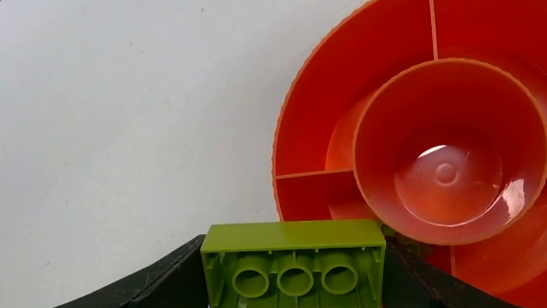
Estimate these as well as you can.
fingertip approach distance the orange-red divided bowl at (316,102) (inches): 3.0
